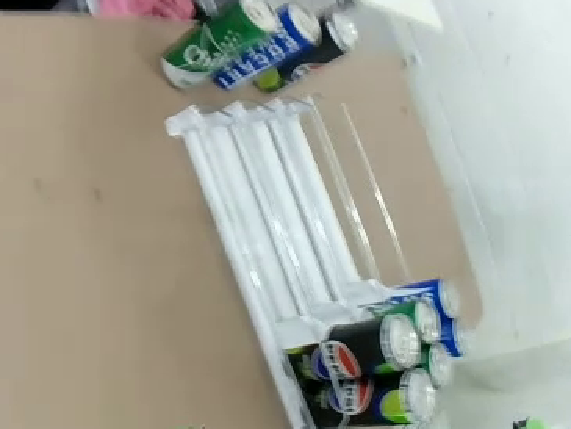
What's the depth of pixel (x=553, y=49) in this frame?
178.8 cm
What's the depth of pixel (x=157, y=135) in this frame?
55.9 cm
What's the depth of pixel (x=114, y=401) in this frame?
43.6 cm
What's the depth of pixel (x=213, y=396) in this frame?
51.8 cm
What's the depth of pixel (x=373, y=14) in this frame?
214.1 cm
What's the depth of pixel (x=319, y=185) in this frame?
74.8 cm
